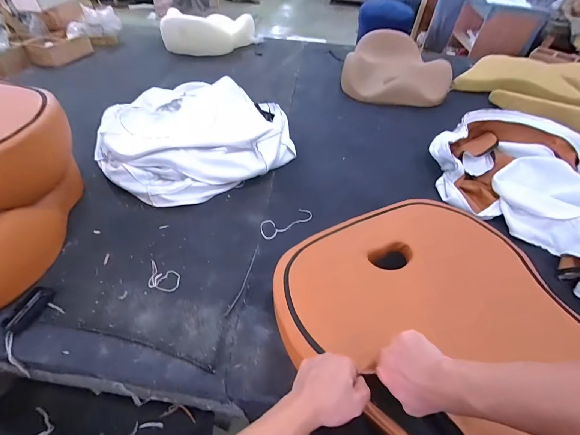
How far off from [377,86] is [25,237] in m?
1.657

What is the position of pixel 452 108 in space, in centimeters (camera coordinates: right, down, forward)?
(89.5, -59.9, 159.8)

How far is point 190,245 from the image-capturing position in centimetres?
84.7

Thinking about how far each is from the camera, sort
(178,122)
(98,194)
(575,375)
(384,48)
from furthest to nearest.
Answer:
(384,48)
(178,122)
(98,194)
(575,375)

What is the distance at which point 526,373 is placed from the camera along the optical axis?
1.016 feet

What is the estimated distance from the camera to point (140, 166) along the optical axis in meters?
0.989

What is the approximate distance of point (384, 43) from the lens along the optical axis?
5.110 ft

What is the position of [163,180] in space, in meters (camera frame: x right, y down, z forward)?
(-0.437, -0.129, 1.000)

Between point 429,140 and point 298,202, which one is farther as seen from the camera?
point 429,140

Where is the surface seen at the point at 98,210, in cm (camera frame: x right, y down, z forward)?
(-61.5, -2.3, 92.8)

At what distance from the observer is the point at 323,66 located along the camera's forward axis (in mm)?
1910

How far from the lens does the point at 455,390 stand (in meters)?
0.338

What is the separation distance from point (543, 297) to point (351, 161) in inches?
28.82

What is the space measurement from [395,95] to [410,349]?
1.565m

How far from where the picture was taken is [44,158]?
75.1 cm

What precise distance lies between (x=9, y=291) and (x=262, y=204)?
681 millimetres

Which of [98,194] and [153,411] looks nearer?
[153,411]

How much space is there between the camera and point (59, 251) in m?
0.798

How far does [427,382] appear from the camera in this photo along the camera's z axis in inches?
14.30

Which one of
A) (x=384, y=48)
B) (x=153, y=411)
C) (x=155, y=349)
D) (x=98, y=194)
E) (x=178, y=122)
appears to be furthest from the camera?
(x=384, y=48)

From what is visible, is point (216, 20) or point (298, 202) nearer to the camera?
point (298, 202)

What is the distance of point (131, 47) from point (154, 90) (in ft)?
3.964

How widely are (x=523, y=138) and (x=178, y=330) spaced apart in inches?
54.43
